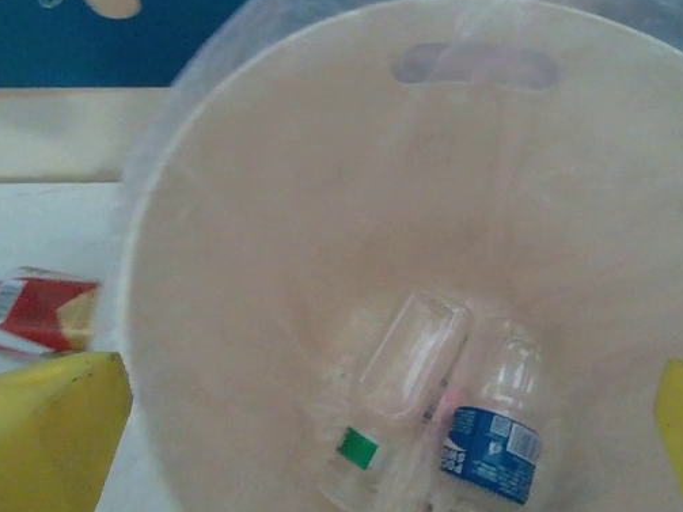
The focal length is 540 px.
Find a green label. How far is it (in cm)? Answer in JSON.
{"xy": [355, 447], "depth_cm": 37.4}
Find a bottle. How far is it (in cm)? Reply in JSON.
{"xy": [397, 391], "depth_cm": 41.6}
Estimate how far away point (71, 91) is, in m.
0.445
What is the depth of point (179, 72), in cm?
43.4
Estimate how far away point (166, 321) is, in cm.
18.4
